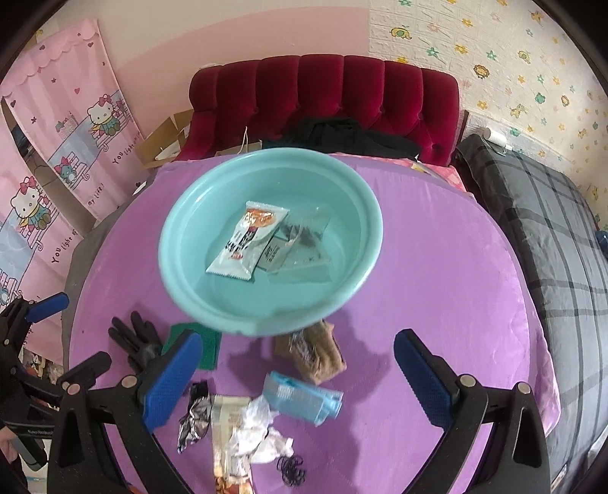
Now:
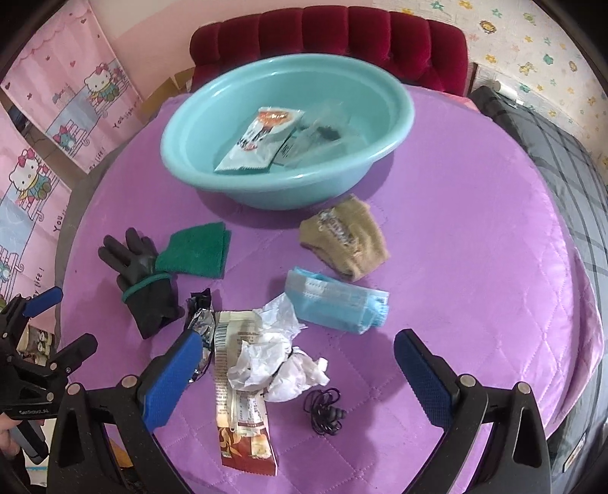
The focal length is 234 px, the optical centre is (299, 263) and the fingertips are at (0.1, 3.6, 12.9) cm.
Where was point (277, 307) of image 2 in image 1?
[256, 406]
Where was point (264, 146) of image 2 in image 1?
[249, 253]
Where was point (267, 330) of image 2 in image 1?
[250, 420]
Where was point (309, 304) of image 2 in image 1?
[280, 402]
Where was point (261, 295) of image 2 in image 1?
[246, 387]
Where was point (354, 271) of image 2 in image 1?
[315, 381]
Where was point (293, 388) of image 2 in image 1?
[268, 456]
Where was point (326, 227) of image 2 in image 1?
[295, 348]
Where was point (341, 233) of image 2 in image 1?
[307, 352]
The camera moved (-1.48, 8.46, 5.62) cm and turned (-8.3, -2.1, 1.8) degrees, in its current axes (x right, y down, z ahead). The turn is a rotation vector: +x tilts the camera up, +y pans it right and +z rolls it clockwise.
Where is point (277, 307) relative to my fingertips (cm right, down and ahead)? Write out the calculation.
Same point in image 1: (256, 406)
Lens distortion: too large to triangulate
Estimated depth ≈ 17.2 cm
Right of the camera = (x - centre x) × depth / focal length = (277 - 299) × 17.2 / 234 = -1.6 cm
Down from the camera = (y - centre y) × depth / focal length = (307 - 263) × 17.2 / 234 = 3.2 cm
Offset = (right, down, depth) - fingertips = (-1.6, 3.2, 17.2) - (0.1, 3.6, 12.9) = (-1.7, -0.4, 4.3) cm
If I closed now, would that point be between the fingertips? no
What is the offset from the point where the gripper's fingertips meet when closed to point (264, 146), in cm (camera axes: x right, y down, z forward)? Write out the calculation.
Same point in image 1: (249, 253)
Lens distortion: too large to triangulate
Estimated depth ≈ 26.0 cm
Right of the camera ≈ -4.3 cm
Down from the camera ≈ -14.4 cm
Offset = (right, down, depth) - fingertips = (-4.3, -14.4, 26.0) - (0.1, 3.6, 12.9) = (-4.4, -18.0, 13.1) cm
If I closed now, would that point be between the fingertips? no
